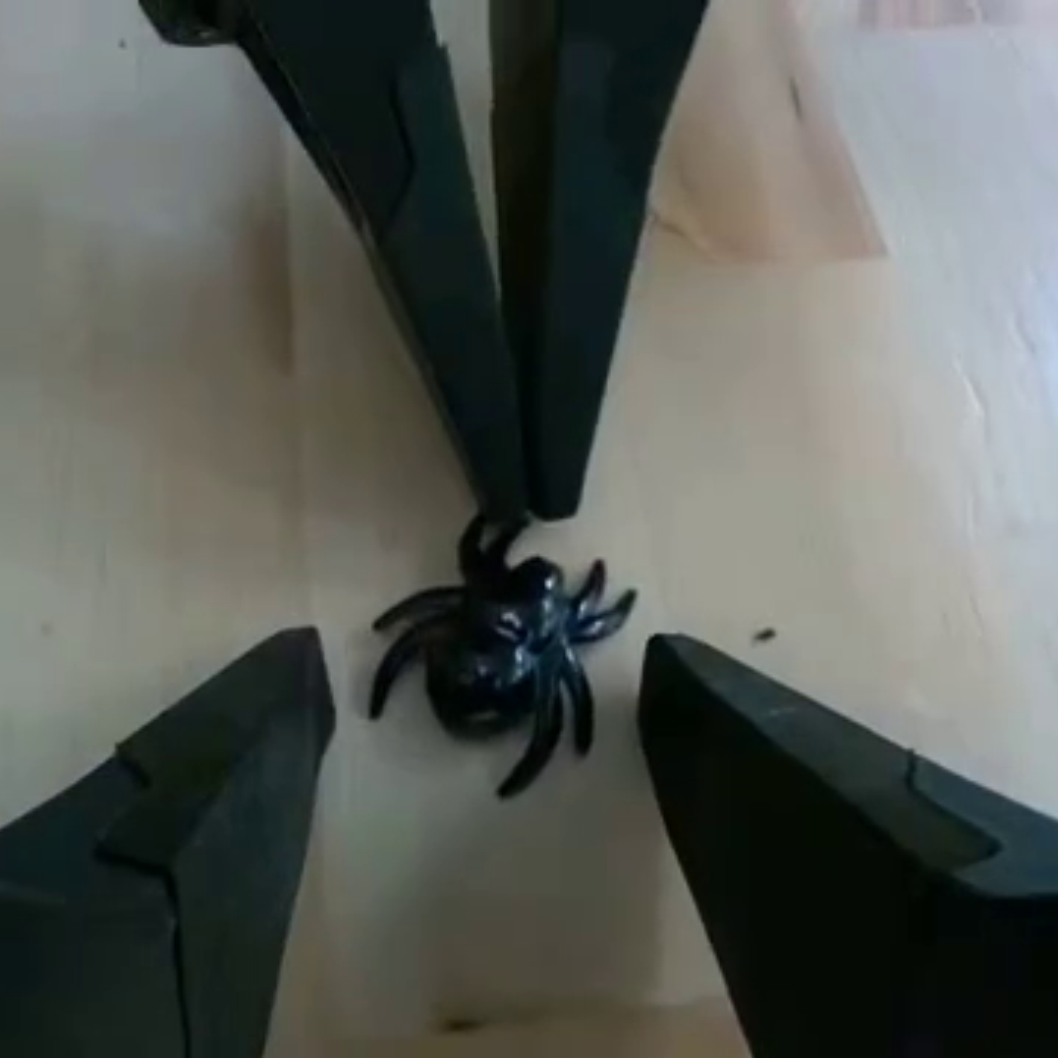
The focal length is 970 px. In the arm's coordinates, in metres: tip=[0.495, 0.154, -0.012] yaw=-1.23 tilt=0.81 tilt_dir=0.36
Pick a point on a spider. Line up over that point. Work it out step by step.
Spider: pixel (499, 629)
Going straight down, the gripper lands at: (502, 693)
Offset right in the picture ≈ -0.001 m
Offset up in the picture ≈ 0.003 m
Picture right, in the arm's axes = (cos(yaw), sin(yaw)) = (cos(-1.23), sin(-1.23)) = (0.334, -0.942)
Picture up, in the arm's axes = (-sin(yaw), cos(yaw)) = (0.942, 0.334)
Move = offset right * picture right + offset up * picture up = -0.001 * (0.334, -0.942) + 0.003 * (0.942, 0.334) = (0.002, 0.002) m
New position = tip + move = (0.495, 0.154) + (0.002, 0.002) = (0.497, 0.156) m
Distance to move = sqrt(0.002^2 + 0.002^2) = 0.003 m
Lined up already (within 0.02 m)? 0.003 < 0.02, so yes
